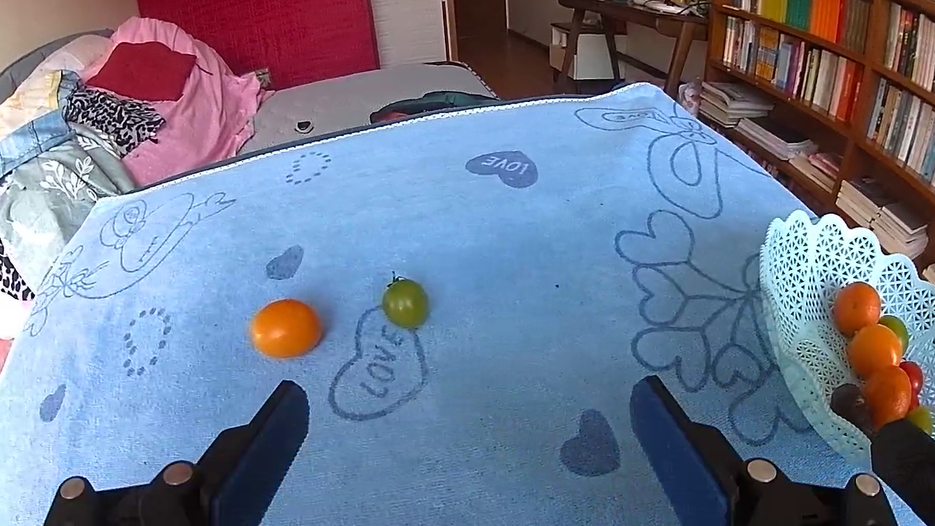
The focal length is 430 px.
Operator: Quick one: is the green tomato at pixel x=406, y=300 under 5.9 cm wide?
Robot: yes
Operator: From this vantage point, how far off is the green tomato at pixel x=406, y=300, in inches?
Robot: 9.9 in
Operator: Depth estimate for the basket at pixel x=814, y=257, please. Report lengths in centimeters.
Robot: 23.9 cm
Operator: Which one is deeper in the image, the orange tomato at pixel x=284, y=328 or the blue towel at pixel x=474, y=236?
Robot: the blue towel
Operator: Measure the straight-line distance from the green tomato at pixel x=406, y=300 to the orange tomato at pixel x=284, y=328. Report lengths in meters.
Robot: 0.075 m
